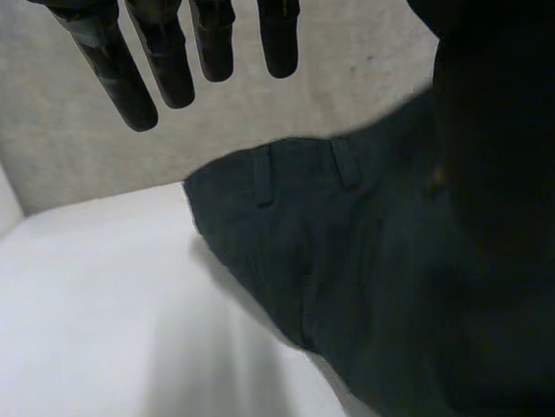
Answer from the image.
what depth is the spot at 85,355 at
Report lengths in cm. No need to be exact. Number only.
33
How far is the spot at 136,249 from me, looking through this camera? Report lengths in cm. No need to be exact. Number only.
50
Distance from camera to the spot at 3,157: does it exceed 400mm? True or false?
True
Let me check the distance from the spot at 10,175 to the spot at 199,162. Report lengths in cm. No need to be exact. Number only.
34
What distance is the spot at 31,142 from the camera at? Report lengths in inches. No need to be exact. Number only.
27
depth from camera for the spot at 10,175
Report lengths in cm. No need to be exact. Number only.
71
